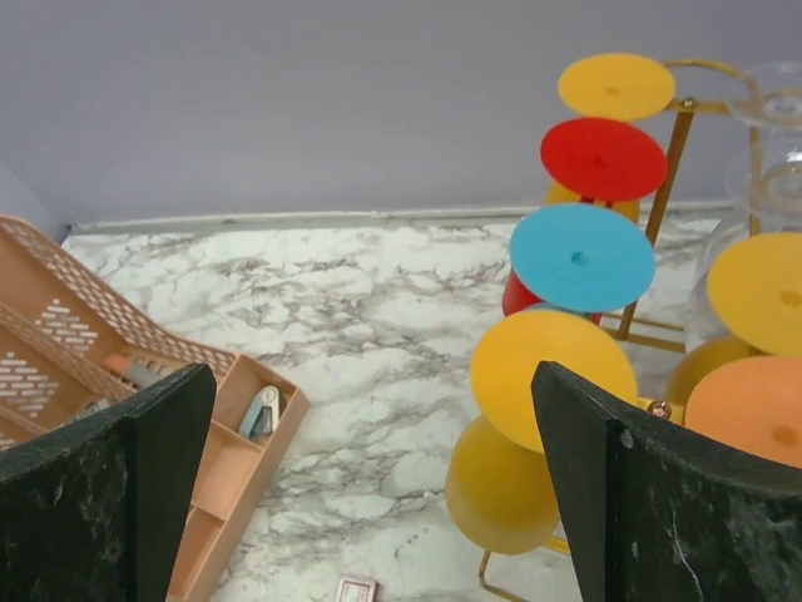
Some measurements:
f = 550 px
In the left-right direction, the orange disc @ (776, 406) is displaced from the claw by 0.17 m right.
